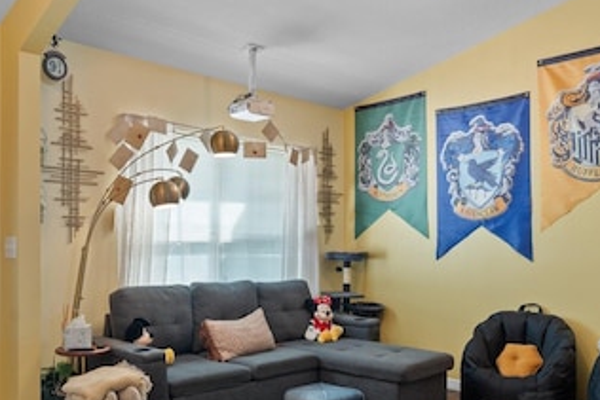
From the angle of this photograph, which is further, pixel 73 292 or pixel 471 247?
pixel 471 247

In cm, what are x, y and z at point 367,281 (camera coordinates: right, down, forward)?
(65, 83, 582)

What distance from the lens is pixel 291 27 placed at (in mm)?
4298

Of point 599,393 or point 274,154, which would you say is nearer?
point 599,393

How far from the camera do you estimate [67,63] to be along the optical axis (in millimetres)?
3872

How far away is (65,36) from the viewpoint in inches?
153

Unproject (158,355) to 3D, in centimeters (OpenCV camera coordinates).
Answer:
(-84, 92, 325)

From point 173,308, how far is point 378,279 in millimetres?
2355

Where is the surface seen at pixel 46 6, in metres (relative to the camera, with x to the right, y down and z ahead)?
(-1.33, -1.00, 2.98)

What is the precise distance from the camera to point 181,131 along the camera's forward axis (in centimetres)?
458

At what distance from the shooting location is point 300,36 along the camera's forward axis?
4470 millimetres

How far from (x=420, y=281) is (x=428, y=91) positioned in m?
1.71

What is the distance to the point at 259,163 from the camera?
17.2 ft

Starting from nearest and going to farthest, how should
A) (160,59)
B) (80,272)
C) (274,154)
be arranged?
(80,272) < (160,59) < (274,154)

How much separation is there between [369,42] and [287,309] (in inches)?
88.5

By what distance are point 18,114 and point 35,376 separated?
1.55 meters

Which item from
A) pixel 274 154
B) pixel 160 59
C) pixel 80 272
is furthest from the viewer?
pixel 274 154

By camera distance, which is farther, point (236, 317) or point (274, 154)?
point (274, 154)

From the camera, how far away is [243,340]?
407cm

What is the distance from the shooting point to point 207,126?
482 cm

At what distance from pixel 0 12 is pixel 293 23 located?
1.93 m

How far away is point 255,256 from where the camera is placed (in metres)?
5.14

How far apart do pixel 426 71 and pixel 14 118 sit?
143 inches
